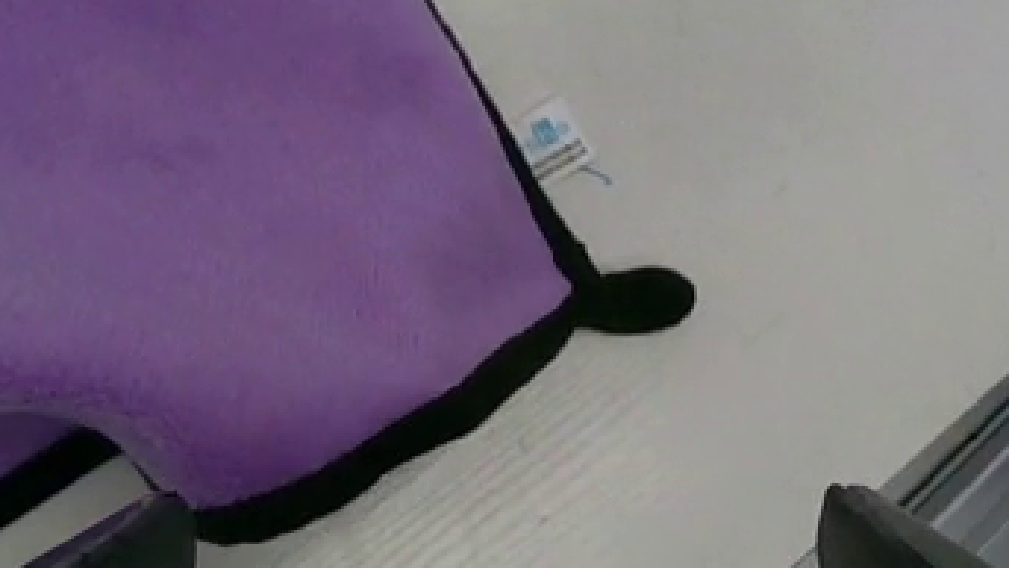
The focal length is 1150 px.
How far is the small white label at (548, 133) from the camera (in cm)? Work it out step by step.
True span: about 2.0 cm
Edge pixels: (535, 108), (567, 171)
Span in pixels = sqrt((567 - 535)^2 + (171 - 108)^2) = 71 px
Distance from the camera = focal length * true span / span in pixels = 1150 * 2.0 / 71 = 32.4 cm
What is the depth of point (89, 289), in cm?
21.0
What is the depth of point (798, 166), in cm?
36.5
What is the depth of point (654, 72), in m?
0.344
